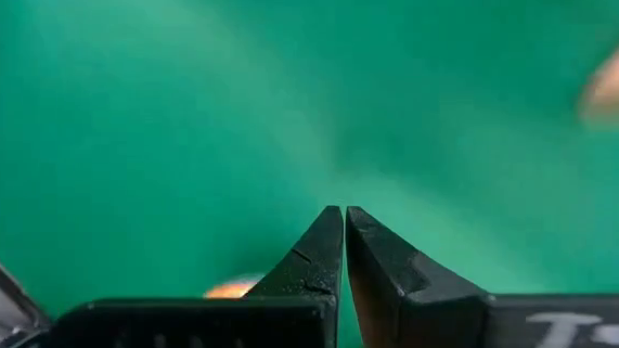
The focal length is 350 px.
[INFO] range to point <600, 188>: 247 millimeters
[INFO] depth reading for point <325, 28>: 283 millimeters
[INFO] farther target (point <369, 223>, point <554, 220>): point <554, 220>
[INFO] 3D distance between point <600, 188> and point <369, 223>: 247 millimeters
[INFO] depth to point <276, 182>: 309 millimeters
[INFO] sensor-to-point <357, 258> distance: 88 millimeters
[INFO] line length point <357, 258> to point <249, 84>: 246 millimeters
